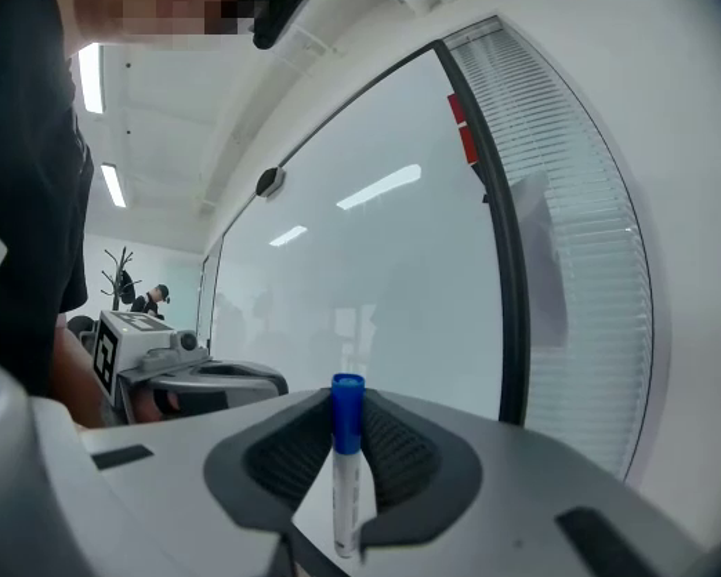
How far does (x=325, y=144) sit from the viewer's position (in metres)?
0.390

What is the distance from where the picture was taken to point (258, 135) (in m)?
2.091

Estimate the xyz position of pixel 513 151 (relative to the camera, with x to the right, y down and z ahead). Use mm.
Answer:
(156, -137, 164)

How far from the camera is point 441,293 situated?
0.647ft

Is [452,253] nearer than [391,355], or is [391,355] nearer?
[452,253]

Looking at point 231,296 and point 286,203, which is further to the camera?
point 231,296

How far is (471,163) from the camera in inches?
7.22

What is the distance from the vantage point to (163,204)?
3.113 metres

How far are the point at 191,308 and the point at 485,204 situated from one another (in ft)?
16.268

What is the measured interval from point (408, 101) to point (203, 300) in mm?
4390

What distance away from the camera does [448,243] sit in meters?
0.197

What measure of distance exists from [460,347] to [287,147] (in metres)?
1.707

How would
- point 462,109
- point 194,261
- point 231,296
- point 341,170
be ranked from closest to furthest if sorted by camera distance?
point 462,109, point 341,170, point 231,296, point 194,261

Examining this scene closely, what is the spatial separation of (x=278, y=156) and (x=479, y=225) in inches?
69.15

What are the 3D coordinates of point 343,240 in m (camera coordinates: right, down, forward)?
(-0.026, -0.072, 0.308)

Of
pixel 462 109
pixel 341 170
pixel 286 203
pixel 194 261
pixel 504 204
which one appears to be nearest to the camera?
pixel 504 204

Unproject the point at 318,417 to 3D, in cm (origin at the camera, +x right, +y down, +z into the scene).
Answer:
(-1.8, 5.9, 8.5)

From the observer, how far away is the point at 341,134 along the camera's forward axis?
1.159 feet

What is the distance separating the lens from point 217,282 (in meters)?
0.956

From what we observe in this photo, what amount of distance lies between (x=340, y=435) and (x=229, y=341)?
2.414 feet

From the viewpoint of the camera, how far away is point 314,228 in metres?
0.369

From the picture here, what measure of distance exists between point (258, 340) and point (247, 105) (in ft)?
8.901

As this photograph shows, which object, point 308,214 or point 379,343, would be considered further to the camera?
point 308,214
